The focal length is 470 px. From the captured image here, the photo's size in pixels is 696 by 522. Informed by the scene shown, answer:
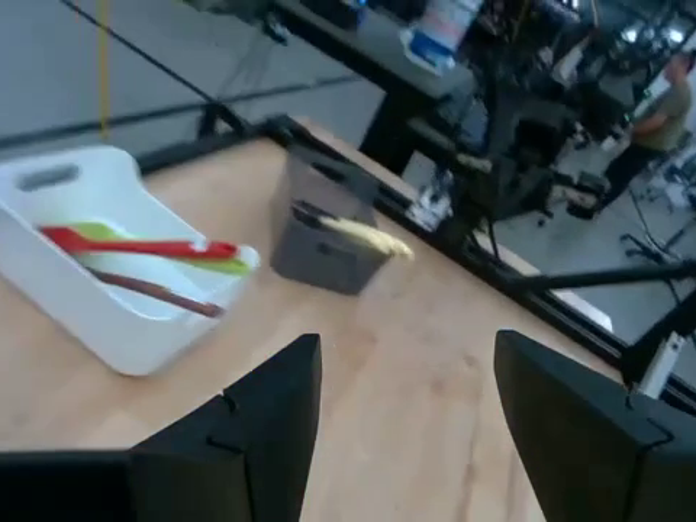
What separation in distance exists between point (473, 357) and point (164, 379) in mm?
374

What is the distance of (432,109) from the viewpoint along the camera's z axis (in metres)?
1.087

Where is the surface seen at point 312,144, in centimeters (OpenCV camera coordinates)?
(-6.2, -20.7, 83.6)

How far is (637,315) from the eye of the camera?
3.066 metres

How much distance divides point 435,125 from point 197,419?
1093 mm

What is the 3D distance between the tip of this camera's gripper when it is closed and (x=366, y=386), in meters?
0.380

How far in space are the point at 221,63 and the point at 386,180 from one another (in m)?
3.054

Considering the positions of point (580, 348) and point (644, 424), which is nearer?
point (644, 424)

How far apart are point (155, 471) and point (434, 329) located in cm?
57.9

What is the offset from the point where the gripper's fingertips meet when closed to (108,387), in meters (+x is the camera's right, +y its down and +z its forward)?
(-0.193, 0.075, 0.246)

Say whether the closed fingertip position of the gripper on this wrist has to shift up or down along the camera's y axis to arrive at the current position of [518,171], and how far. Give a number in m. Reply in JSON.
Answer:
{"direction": "up", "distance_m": 0.125}

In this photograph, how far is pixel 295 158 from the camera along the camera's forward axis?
2.105 ft

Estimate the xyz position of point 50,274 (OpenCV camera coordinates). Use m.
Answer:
(-0.219, 0.010, 0.349)

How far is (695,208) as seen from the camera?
460.3 centimetres

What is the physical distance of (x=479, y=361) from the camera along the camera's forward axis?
0.591 metres

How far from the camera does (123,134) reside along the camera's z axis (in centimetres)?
221.4

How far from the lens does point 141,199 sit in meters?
0.465

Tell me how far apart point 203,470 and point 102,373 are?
364mm

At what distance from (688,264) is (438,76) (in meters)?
0.734

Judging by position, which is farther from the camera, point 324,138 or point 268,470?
point 324,138

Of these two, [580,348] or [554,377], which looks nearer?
[554,377]

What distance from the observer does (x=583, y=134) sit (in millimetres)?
545

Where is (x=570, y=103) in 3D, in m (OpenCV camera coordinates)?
(0.261, -0.184, 0.542)

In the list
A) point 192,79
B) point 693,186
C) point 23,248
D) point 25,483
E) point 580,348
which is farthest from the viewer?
point 693,186

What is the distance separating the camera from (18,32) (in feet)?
8.091

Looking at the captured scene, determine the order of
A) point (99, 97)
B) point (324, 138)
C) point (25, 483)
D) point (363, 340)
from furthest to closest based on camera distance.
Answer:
1. point (99, 97)
2. point (324, 138)
3. point (363, 340)
4. point (25, 483)

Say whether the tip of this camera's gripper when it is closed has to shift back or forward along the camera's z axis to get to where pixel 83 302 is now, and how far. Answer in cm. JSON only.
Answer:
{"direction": "forward", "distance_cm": 23.4}
